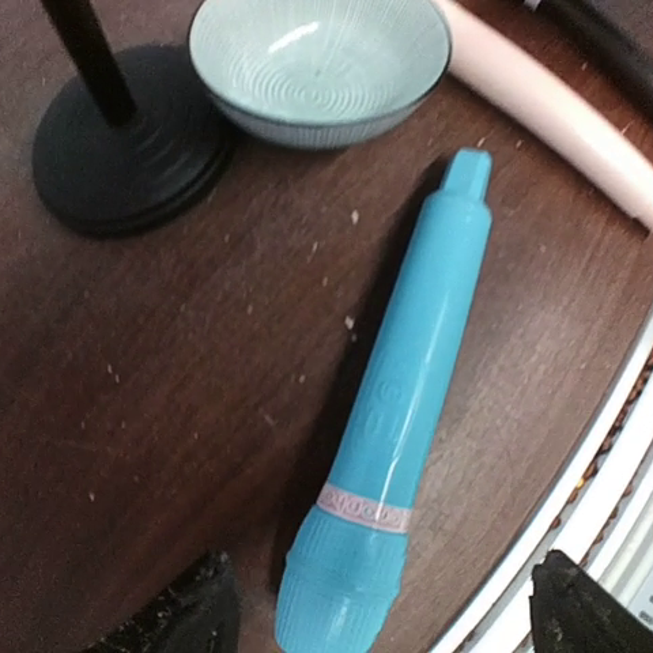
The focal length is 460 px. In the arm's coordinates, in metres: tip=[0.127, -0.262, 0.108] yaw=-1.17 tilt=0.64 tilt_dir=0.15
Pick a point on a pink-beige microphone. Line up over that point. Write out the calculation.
Pink-beige microphone: at (487, 61)
Spot straight below the gripper: (354, 524)
Offset right in the image ≈ 0.063 m
Offset up in the image ≈ 0.213 m
Image right, in the arm's axes = (cos(yaw), sin(yaw)) = (cos(-1.17), sin(-1.17)) = (0.390, -0.921)
Image up, in the arm's axes = (-sin(yaw), cos(yaw)) = (0.921, 0.390)
Move = offset right * image right + offset up * image up = 0.063 * (0.390, -0.921) + 0.213 * (0.921, 0.390) = (0.221, 0.025) m
Goal = tip + move = (0.127, -0.262) + (0.221, 0.025) = (0.348, -0.237) m
Length of the move = sqrt(0.221^2 + 0.025^2) = 0.222 m
Lined up already (within 0.02 m)? 0.222 >= 0.02, so no
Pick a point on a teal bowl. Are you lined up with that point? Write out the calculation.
Teal bowl: at (309, 74)
Spot straight below the gripper: (354, 524)
Offset right in the image ≈ -0.026 m
Offset up in the image ≈ 0.203 m
Image right, in the arm's axes = (cos(yaw), sin(yaw)) = (cos(-1.17), sin(-1.17)) = (0.390, -0.921)
Image up, in the arm's axes = (-sin(yaw), cos(yaw)) = (0.921, 0.390)
Move = offset right * image right + offset up * image up = -0.026 * (0.390, -0.921) + 0.203 * (0.921, 0.390) = (0.177, 0.103) m
Goal = tip + move = (0.127, -0.262) + (0.177, 0.103) = (0.304, -0.159) m
Length of the move = sqrt(0.177^2 + 0.103^2) = 0.205 m
Lined up (within 0.02 m)? 0.205 >= 0.02, so no
